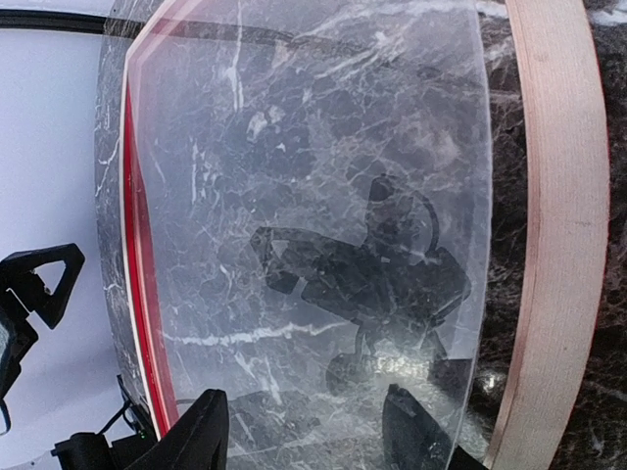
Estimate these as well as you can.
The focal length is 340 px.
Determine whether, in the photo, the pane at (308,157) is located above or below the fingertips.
above

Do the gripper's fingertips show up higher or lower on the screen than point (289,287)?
lower

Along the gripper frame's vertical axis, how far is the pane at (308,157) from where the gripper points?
5.9 centimetres up

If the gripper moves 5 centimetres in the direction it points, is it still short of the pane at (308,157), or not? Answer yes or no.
yes

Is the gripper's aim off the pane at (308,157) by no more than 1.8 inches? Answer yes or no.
no

